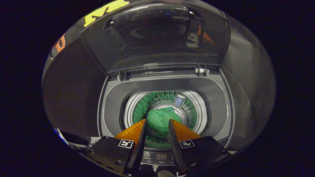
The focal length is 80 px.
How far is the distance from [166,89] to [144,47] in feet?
0.495

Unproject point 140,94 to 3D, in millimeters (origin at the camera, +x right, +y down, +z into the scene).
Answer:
(-61, 17, 255)

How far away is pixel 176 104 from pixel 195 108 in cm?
6.5

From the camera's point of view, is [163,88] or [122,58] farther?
[163,88]

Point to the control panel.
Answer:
[160, 156]

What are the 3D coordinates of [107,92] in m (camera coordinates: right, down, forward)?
(-0.154, 0.012, 0.196)

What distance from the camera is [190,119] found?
218 mm

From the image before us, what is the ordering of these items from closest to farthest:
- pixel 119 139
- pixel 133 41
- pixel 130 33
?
pixel 119 139, pixel 130 33, pixel 133 41

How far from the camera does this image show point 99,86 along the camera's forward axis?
0.241m

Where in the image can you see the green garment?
(160, 121)

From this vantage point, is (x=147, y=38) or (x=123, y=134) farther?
(x=147, y=38)

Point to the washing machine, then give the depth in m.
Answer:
(222, 98), 0.153 m

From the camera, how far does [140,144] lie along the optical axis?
0.069 metres

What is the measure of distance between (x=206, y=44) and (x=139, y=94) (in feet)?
0.848

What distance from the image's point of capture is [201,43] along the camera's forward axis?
5.43 inches

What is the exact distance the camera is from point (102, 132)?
0.142m

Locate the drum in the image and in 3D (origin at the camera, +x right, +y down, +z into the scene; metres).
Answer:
(194, 112), at (0.109, 0.082, 0.223)

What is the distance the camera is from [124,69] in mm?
197

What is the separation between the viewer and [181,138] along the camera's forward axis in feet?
0.263

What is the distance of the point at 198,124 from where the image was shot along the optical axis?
0.201 m

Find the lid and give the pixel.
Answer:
[158,37]
